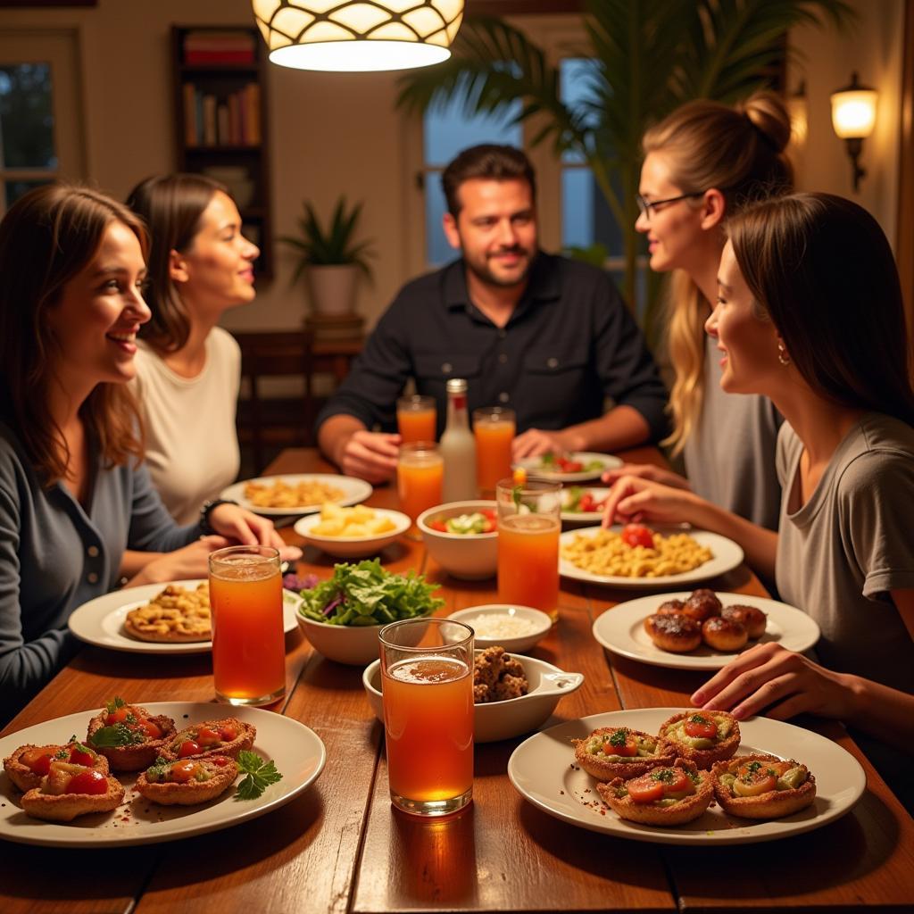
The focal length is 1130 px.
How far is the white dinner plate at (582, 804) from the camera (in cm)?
113.7
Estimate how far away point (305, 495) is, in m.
2.537
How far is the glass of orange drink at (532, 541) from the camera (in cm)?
171.1
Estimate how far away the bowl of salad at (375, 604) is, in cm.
148.7
